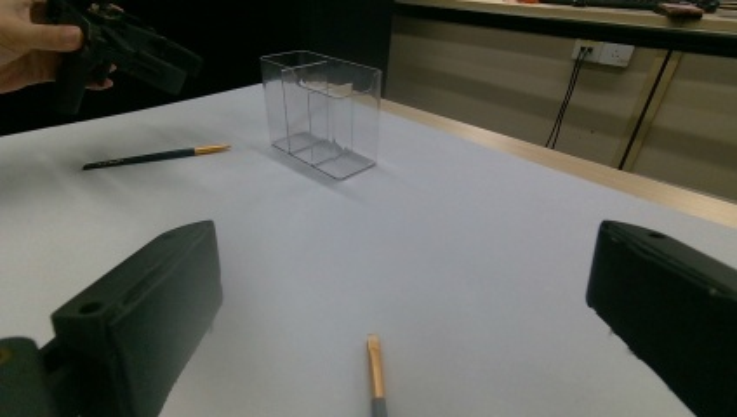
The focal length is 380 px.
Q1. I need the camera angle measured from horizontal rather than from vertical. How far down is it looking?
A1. 34 deg

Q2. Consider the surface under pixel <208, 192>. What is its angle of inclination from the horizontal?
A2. 0 deg

